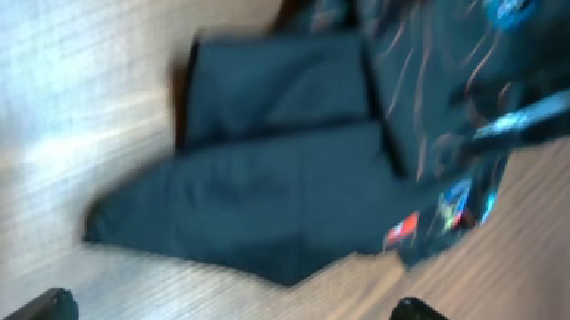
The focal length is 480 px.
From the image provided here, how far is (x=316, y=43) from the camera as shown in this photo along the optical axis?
24.2 cm

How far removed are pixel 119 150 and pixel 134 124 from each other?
0.01 meters

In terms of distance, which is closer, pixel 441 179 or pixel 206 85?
pixel 206 85

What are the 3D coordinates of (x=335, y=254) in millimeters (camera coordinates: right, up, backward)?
(26, -51, -263)

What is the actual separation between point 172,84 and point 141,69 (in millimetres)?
17

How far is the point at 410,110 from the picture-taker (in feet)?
0.87

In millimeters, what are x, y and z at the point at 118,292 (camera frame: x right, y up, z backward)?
(-80, -64, -223)

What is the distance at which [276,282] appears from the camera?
10.44 inches

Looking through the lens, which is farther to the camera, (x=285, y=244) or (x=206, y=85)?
(x=285, y=244)

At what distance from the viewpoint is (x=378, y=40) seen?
0.26 m

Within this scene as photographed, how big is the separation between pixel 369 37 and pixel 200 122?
101mm

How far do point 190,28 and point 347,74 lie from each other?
0.09m

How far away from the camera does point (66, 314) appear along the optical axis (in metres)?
0.09

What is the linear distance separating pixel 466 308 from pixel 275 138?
0.743 ft

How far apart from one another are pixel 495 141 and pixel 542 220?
0.18 meters

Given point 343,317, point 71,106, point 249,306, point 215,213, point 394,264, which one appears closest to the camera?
point 71,106

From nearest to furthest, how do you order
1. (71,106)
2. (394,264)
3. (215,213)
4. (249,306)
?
1. (71,106)
2. (215,213)
3. (249,306)
4. (394,264)

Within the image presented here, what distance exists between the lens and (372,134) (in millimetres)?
257

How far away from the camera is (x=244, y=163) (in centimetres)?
23.0

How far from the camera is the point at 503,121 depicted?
28.5 cm

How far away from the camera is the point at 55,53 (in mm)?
204

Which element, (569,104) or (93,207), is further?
(569,104)

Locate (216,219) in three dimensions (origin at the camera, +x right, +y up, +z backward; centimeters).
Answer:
(-3.4, -2.9, -23.1)
